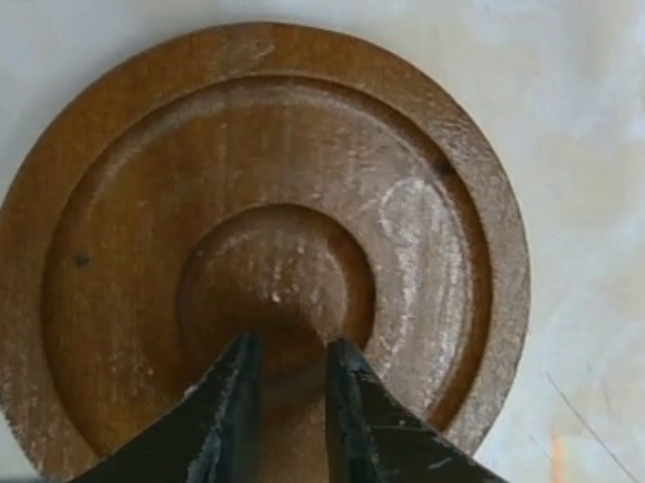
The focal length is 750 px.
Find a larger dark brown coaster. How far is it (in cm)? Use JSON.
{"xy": [273, 179], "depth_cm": 14.5}
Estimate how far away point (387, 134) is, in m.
0.147
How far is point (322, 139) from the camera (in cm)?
14.5
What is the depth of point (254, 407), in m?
0.124
